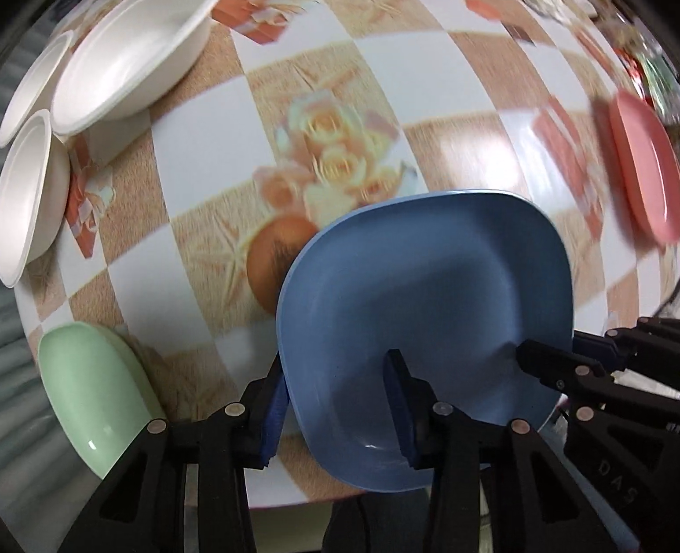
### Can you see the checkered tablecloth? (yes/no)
yes

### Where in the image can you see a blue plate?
(x=427, y=307)

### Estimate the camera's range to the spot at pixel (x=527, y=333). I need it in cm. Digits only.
13

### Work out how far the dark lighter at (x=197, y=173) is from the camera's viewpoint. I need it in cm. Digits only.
not in the image

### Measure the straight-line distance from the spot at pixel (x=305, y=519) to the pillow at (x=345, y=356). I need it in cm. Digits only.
not visible

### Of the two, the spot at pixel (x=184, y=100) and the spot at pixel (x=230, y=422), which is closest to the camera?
spot at pixel (x=230, y=422)

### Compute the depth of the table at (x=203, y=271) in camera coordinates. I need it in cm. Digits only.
10

